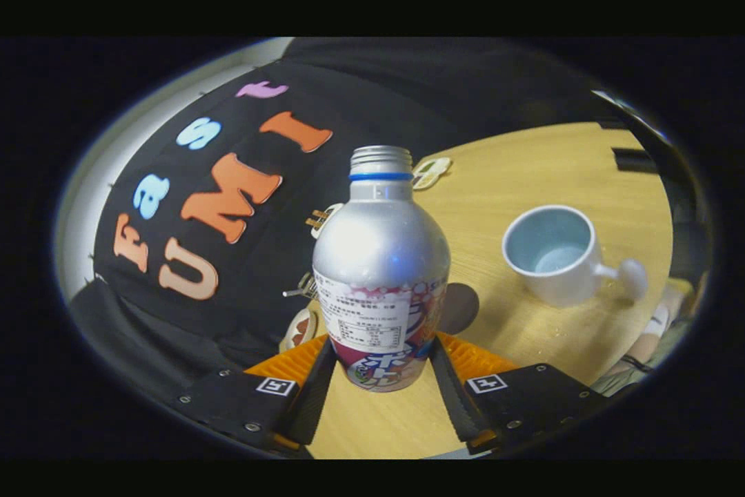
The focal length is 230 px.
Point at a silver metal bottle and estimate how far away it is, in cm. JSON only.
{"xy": [383, 261], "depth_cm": 8.1}
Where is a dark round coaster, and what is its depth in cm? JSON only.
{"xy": [462, 299], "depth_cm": 24.7}
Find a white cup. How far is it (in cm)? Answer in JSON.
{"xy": [551, 250], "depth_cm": 16.2}
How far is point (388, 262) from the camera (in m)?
0.08
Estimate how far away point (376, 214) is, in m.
0.09
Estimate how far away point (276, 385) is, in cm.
7.1
